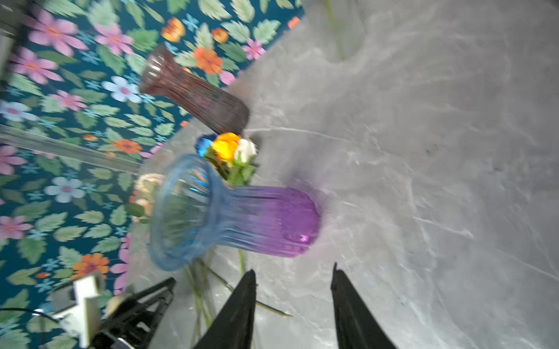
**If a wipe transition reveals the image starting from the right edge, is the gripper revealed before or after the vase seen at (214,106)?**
before

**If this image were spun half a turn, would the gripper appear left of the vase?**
yes

